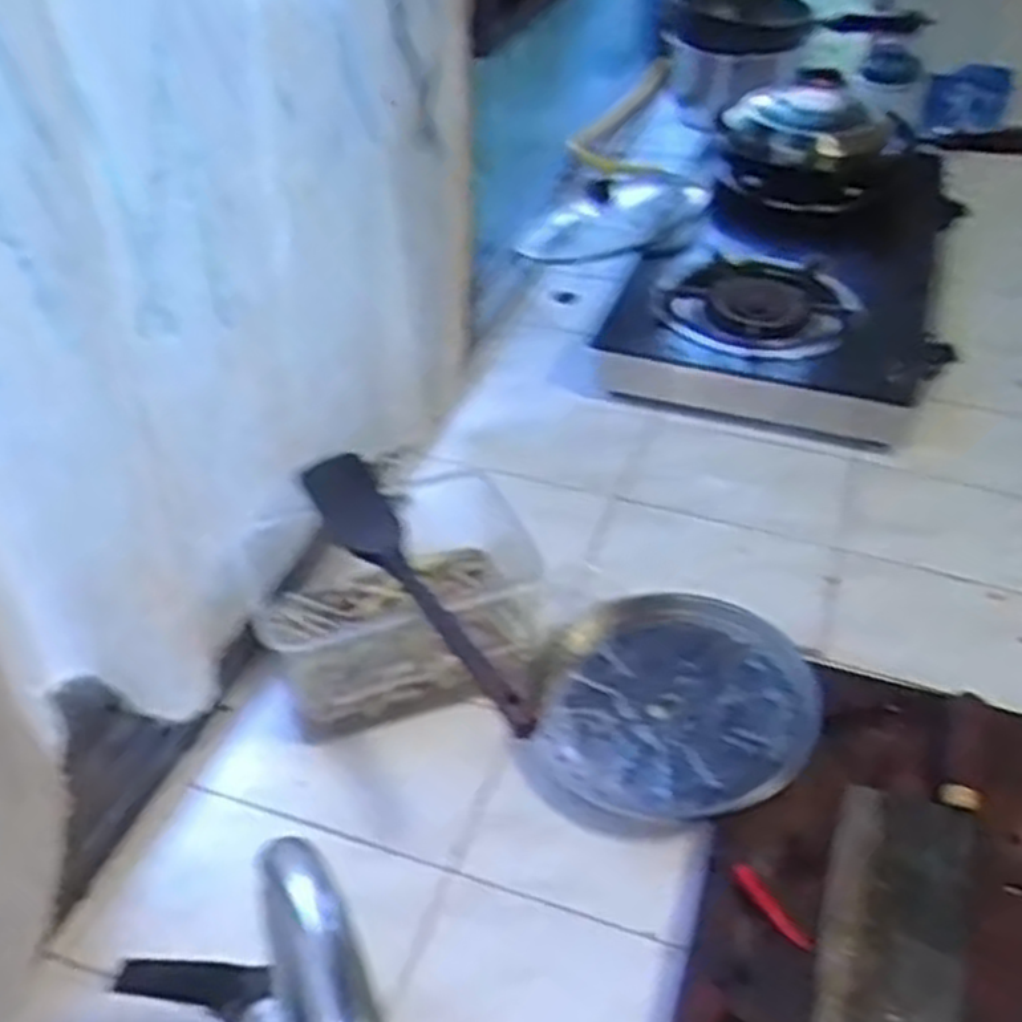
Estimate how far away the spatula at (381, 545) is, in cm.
77.7
